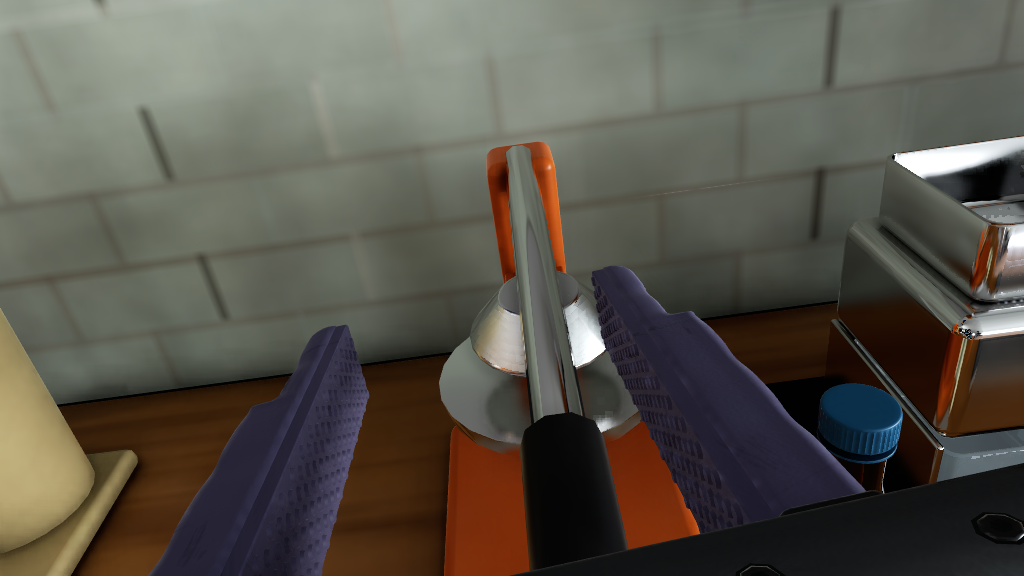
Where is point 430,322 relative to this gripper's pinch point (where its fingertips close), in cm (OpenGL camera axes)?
(-7.5, -2.2, -52.1)

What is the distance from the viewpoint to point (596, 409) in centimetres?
33.3

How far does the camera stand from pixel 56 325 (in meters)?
0.711

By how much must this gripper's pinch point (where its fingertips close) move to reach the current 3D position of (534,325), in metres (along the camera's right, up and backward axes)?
(0.019, -0.002, -0.084)

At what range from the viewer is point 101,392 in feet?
2.474

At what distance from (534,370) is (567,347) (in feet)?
0.063

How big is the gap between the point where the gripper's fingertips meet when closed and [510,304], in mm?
131

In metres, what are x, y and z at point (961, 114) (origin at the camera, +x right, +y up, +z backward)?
(0.412, 0.159, -0.642)

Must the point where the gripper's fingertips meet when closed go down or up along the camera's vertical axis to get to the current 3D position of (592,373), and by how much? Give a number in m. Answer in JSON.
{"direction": "down", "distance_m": 0.030}

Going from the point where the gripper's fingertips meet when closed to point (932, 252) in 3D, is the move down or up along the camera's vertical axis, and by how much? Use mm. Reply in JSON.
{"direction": "up", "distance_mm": 35}

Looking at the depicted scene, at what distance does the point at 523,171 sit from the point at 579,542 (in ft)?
0.862

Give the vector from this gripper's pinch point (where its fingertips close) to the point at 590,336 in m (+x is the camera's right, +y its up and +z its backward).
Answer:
(0.047, -0.009, -0.124)

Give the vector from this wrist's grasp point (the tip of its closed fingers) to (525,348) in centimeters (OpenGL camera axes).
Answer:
(1.6, -1.1, -8.2)

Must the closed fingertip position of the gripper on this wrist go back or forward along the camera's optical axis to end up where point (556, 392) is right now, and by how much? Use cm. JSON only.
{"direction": "forward", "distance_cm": 4.8}

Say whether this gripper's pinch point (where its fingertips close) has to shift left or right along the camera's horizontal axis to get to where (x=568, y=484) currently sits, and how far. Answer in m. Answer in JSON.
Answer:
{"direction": "right", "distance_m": 0.027}

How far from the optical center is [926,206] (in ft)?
1.413

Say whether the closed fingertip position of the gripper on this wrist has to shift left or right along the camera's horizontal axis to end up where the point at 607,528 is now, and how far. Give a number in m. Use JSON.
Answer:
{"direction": "right", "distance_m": 0.038}

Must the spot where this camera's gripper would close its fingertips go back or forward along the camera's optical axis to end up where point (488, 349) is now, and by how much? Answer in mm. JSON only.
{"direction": "forward", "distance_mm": 131}

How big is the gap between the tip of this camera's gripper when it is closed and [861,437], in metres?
0.190
